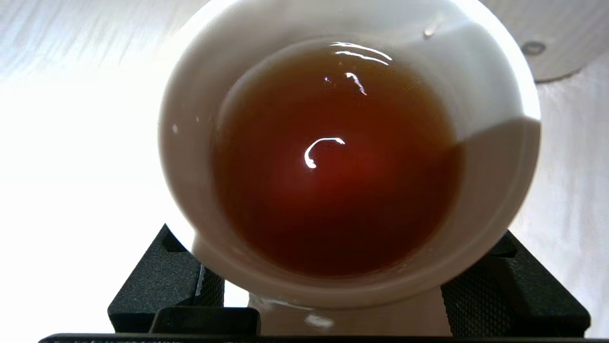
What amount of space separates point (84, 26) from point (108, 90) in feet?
0.22

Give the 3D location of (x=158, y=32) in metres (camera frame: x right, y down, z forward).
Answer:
(-0.111, -0.106, 0.227)

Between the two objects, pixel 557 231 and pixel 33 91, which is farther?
pixel 33 91

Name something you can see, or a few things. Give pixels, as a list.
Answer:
- tea (333, 162)

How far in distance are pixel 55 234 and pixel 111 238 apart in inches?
1.44

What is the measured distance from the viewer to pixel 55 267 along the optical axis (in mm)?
179

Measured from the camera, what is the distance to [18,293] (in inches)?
6.89

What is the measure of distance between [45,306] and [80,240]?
38 millimetres

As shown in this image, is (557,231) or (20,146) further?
(20,146)

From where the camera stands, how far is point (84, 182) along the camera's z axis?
195mm

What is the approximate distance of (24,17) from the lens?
0.24 meters

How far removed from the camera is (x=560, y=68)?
0.19 metres

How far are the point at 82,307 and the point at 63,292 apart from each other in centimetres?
1.5

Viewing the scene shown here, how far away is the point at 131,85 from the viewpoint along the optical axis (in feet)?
0.70

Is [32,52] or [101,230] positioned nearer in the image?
[101,230]

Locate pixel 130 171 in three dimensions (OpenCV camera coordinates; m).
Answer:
(-0.113, -0.002, 0.195)

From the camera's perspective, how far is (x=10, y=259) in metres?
0.18

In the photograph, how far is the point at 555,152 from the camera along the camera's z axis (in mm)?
170
